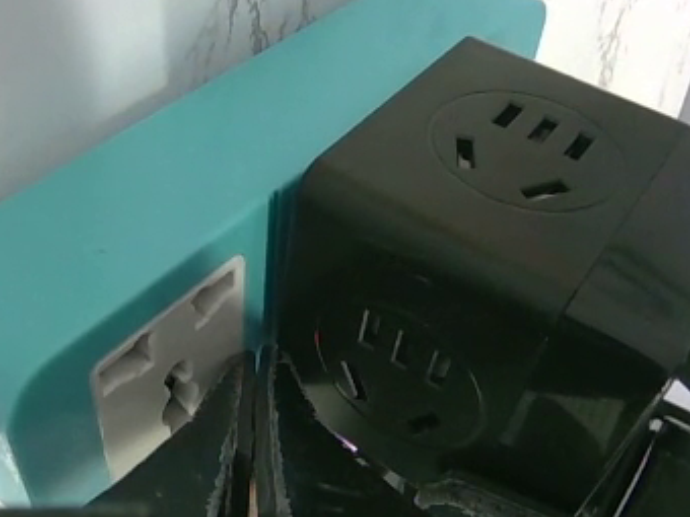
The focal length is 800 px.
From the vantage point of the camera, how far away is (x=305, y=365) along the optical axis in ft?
0.480

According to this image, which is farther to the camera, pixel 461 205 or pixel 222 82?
pixel 222 82

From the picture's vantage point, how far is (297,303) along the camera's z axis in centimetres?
14.1

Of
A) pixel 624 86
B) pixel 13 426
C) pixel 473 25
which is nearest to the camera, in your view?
pixel 13 426

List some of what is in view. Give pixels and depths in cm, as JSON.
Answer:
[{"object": "teal socket strip", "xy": [128, 252], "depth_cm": 11.7}]

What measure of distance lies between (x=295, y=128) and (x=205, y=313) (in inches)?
1.46

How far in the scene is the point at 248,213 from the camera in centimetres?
12.6

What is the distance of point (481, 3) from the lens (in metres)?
0.185

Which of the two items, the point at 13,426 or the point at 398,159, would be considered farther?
the point at 398,159

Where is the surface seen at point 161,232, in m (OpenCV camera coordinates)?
(-0.028, -0.004, 0.121)

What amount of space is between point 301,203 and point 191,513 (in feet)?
0.213

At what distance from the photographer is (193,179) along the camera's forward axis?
0.130m

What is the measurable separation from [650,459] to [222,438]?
339 mm

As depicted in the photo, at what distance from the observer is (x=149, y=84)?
145mm

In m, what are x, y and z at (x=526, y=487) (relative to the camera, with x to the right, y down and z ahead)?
(0.029, 0.037, 0.130)

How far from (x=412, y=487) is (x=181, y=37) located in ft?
0.306

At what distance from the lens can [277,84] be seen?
6.01 inches

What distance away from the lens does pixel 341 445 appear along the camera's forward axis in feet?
0.324
